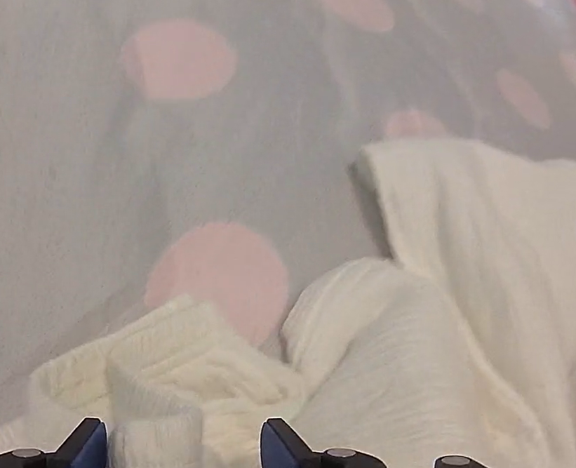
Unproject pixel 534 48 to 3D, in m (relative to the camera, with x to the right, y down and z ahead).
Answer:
(0.285, -0.214, 0.523)

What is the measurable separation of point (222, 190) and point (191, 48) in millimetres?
106

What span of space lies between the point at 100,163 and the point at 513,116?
351 millimetres

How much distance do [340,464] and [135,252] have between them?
167 millimetres

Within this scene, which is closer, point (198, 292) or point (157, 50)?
point (198, 292)

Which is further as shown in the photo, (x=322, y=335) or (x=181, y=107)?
(x=181, y=107)

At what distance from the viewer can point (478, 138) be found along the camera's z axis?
1.274ft

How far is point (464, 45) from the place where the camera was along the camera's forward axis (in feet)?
1.480

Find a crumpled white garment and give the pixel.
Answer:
(465, 330)

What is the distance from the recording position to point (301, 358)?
0.225m

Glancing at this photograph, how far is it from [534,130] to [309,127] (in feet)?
0.799

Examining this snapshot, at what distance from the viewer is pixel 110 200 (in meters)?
0.246

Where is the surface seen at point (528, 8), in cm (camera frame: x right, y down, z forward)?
(31.8, -29.3, 58.0)

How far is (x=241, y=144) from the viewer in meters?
0.292

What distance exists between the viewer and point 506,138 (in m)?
0.407

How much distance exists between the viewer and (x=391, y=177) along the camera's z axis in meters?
0.303

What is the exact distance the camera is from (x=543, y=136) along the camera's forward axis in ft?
1.436

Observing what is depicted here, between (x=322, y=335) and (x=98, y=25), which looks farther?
(x=98, y=25)
